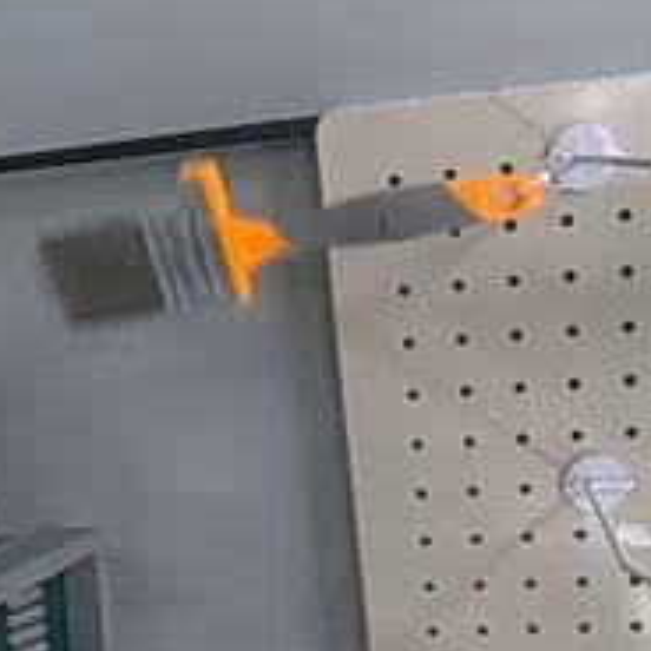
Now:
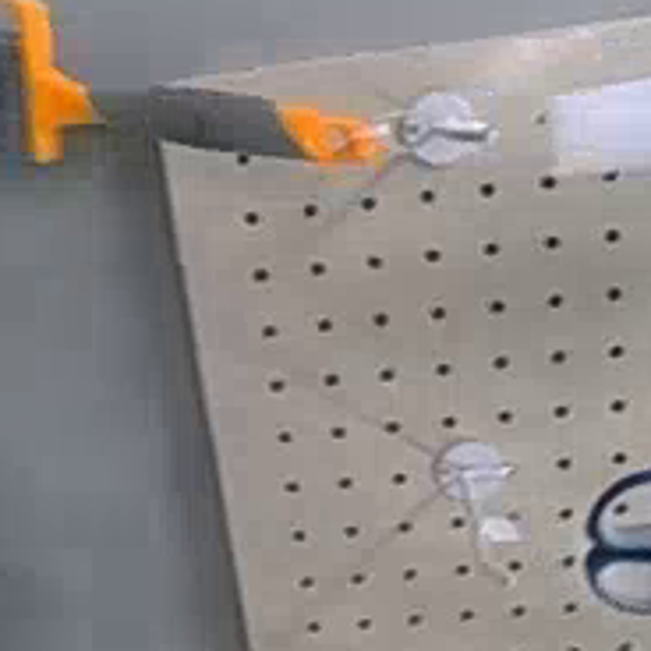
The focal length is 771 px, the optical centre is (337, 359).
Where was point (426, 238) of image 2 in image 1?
[564, 259]
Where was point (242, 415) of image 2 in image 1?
[377, 422]
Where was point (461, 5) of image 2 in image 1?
[602, 45]
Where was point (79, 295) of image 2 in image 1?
[227, 305]
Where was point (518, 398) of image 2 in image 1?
[645, 414]
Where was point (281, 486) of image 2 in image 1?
[410, 492]
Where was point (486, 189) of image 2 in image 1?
[624, 214]
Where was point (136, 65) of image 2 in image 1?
[295, 95]
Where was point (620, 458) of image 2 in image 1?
out of view
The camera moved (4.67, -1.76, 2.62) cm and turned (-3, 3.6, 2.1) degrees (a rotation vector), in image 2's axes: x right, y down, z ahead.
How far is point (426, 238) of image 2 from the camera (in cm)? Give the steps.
In image 1: (564, 259)
Lens distortion: small
With the camera's turn undone = (564, 259) rotated by (3, -3.6, -2.1) degrees = (509, 212)
Disparity in x = 509 - 426 = 83 px
Pixels from centre = 509 - 337 = 172 px
Depth = (focal length × move right - pixels from centre × move ahead) / disparity = (771 × 4.67 - 172 × 2.62) / 83 = (3600.57 - 450.64) / 83 = 3149.93 / 83 = 38.0 cm
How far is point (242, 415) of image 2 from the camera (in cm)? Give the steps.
In image 1: (377, 422)
Lens distortion: small
With the camera's turn undone = (377, 422) rotated by (3, -3.6, -2.1) degrees = (330, 381)
Disparity in x = 330 - 242 = 88 px
Pixels from centre = 330 - 337 = -7 px
Depth = (focal length × move right - pixels from centre × move ahead) / disparity = (771 × 4.67 - (-7) × 2.62) / 88 = (3600.57 - (-18.34)) / 88 = 3618.91 / 88 = 41.1 cm
